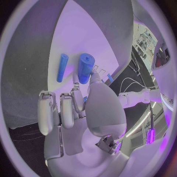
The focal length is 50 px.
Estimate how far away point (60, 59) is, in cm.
7.5
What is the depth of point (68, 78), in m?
0.130
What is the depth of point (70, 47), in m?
0.076
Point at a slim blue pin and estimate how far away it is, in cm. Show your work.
Location: (61, 67)
Opposite edges: (59, 82), (65, 54)
Apparent size = √((65 − 59)² + (82 − 54)²) = 29 px
True size ≈ 4.9 cm
Depth = focal length × true size / apparent size = 50 × 4.9 / 29 = 8.4 cm
